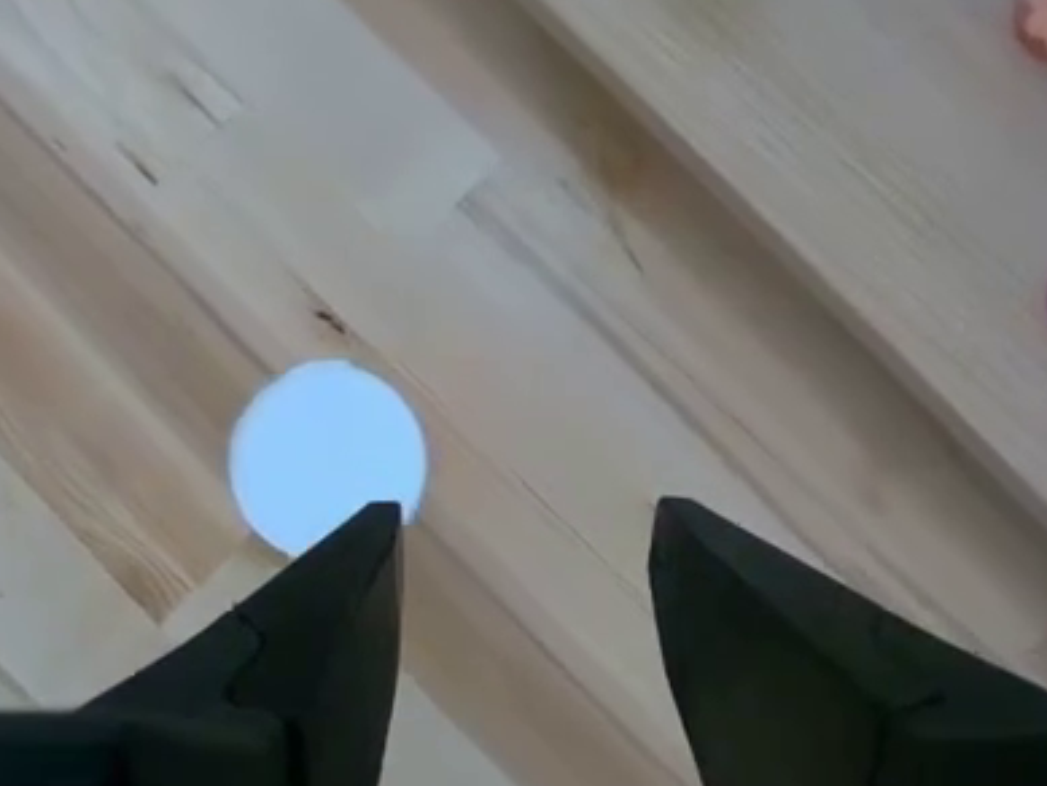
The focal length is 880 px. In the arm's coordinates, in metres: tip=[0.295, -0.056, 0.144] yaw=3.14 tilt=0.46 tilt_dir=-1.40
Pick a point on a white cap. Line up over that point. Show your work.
White cap: at (329, 458)
Spot straight below the gripper: (529, 502)
Error right in the image ≈ -0.046 m
Error up in the image ≈ 0.012 m
Image right, in the arm's axes = (cos(yaw), sin(yaw)) = (cos(3.14), sin(3.14)) = (-1.000, 0.002)
Image up, in the arm's axes = (-sin(yaw), cos(yaw)) = (-0.002, -1.000)
Move = error right × image right + error up × image up = -0.046 × (-1.000, 0.002) + 0.012 × (-0.002, -1.000) = (0.046, -0.012) m
New position = tip + move = (0.295, -0.056) + (0.046, -0.012) = (0.341, -0.068) m
Distance to move = √(0.046² + (-0.012)²) = 0.048 m
Already lined up (within 0.02 m)? 0.048 ≥ 0.02, so no
